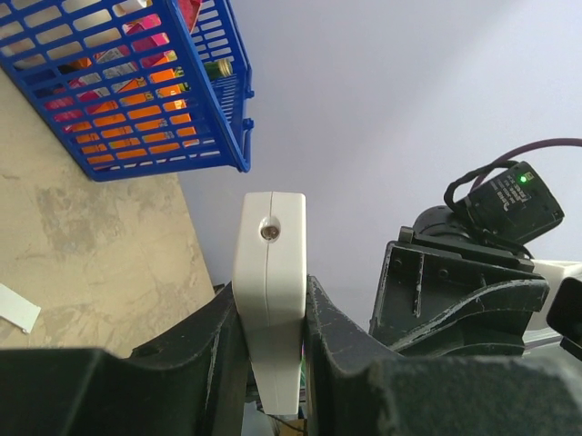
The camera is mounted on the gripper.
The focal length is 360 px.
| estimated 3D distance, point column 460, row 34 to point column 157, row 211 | 26.4 inches |
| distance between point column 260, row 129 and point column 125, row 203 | 13.2 inches |
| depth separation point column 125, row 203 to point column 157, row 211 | 3.7 inches |
